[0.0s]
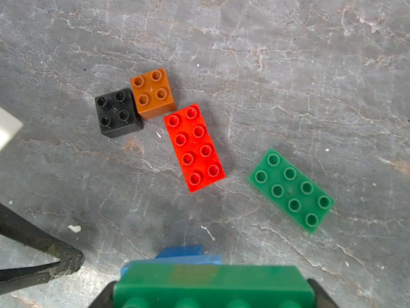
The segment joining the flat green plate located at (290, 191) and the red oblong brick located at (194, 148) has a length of 8.3cm.
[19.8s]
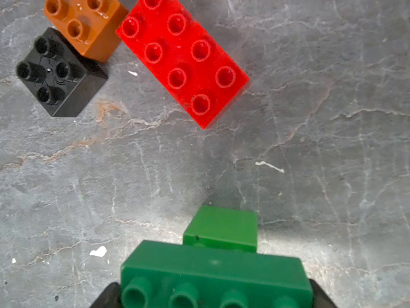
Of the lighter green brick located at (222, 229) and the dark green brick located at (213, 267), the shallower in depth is the dark green brick.
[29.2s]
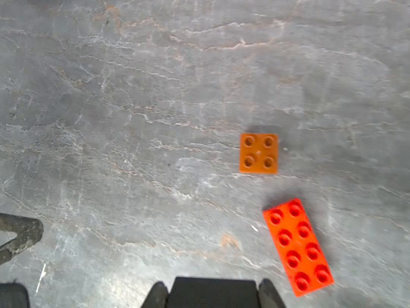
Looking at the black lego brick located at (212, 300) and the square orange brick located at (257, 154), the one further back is the square orange brick.
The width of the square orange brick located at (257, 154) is 3.2cm.
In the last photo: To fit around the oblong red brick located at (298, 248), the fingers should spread 3.2cm.
